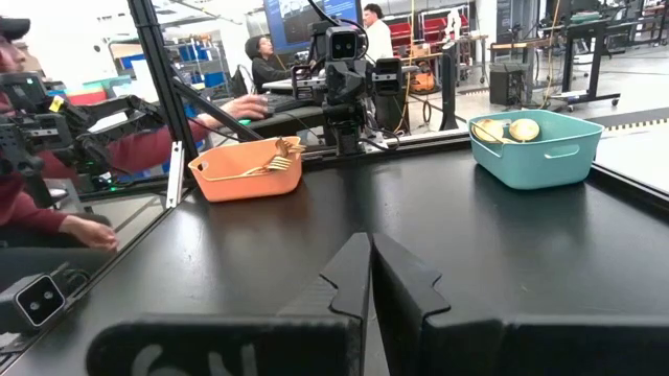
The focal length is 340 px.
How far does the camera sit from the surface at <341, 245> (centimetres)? Close to 44.0cm.
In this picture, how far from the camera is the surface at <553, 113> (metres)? Roughly 0.602m from the viewpoint.
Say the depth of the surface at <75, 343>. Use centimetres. I'd estimate 34.0cm.
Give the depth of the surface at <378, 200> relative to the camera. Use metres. Roughly 0.549m from the viewpoint.
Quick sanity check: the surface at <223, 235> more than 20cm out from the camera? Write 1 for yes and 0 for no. 1
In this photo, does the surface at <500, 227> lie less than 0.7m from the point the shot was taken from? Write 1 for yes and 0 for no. 1
